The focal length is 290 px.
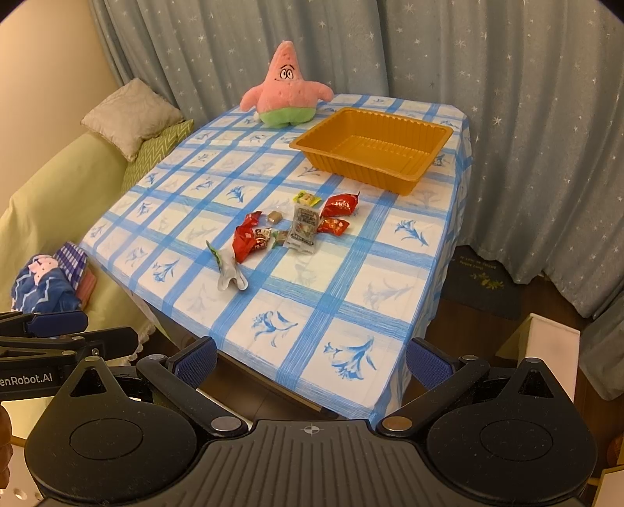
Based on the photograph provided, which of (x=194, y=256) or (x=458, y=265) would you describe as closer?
(x=194, y=256)

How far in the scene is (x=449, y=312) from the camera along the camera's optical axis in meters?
1.136

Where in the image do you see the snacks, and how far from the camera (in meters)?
(296,226), 0.440 meters

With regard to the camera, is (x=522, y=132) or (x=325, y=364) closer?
(x=325, y=364)

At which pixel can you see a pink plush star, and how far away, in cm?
(284, 91), 65.5 cm

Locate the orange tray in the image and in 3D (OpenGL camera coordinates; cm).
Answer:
(425, 162), at (19.0, 17.9, -43.8)

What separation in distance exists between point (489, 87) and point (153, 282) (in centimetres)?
103.8

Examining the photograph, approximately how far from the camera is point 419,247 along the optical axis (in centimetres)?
40.9

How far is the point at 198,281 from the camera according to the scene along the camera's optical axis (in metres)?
0.443

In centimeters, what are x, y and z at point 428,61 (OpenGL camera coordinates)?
(37.9, 67.6, -71.6)

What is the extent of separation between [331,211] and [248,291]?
0.612 ft

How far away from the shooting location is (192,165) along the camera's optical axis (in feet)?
2.359

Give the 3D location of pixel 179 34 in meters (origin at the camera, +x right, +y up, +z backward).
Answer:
(-0.633, 1.133, -0.952)

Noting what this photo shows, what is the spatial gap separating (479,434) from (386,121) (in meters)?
0.656

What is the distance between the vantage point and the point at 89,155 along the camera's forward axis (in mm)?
1108

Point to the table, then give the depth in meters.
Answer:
[351,296], 0.379 meters

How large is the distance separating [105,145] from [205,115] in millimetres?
581

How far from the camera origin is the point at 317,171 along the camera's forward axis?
1.924ft

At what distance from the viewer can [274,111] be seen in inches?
27.24

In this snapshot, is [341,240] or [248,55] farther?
[248,55]

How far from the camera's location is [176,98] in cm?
127.4
